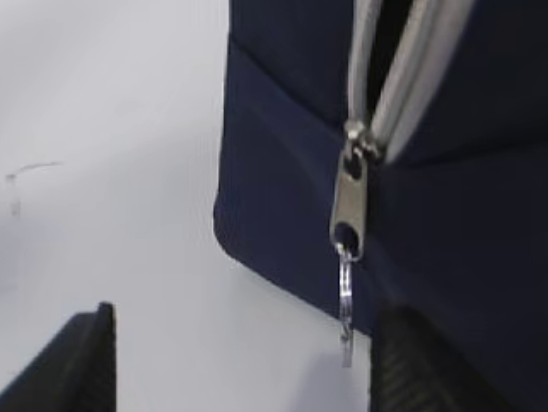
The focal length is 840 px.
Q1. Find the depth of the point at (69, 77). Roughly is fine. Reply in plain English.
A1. Depth: 37 cm.

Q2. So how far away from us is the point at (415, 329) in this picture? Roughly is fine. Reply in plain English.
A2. That's 11 cm.

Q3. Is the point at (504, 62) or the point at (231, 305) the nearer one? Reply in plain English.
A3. The nearer one is the point at (504, 62).

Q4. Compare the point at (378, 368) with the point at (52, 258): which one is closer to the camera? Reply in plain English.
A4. The point at (378, 368).

